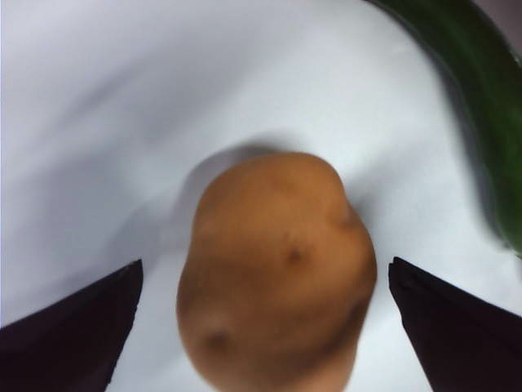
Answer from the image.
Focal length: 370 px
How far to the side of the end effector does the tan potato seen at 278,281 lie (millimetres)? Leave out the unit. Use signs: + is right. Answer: 3
